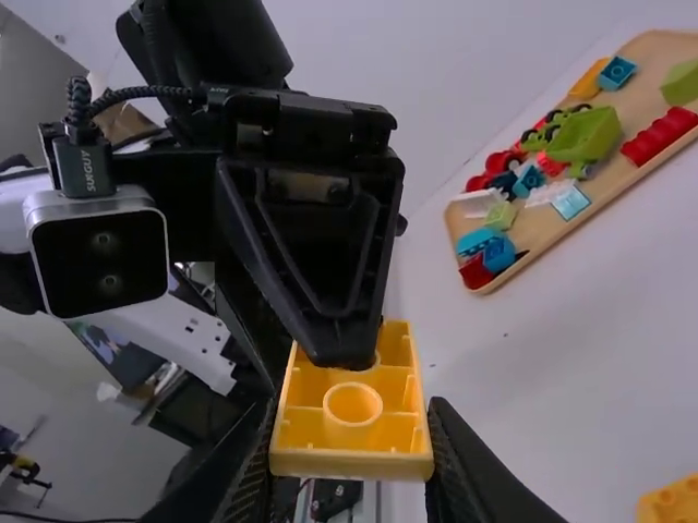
> For this image, determine the depth of pixel <545, 422>.
35.9 centimeters
> Depth-wise, pixel <418, 207> or pixel <551, 130>: which comes first?
pixel <551, 130>
> Is pixel <111, 402> at a shallower depth than pixel <257, 245>? True or false?
false
> between pixel <276, 202> and pixel <22, 415> which is further from camera
pixel <22, 415>
> what's the real distance pixel <22, 415> to pixel <545, 422>
228.9 centimeters
